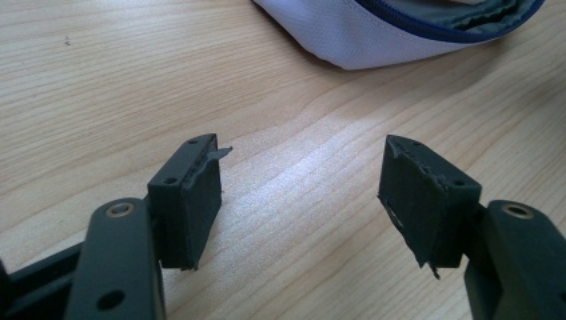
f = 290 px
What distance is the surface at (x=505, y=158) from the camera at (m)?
0.160 metres
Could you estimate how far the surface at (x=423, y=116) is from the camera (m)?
0.163 metres
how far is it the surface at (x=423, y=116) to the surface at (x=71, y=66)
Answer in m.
0.180 metres
